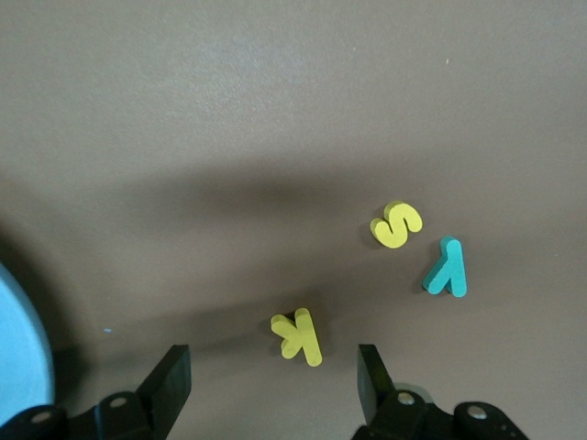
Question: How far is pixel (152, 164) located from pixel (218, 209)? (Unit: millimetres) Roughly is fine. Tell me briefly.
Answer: Somewhere around 38mm.

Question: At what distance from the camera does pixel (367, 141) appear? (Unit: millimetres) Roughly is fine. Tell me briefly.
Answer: Depth: 179mm.

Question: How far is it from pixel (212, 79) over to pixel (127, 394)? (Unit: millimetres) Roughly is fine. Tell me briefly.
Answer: Best guess: 133mm.

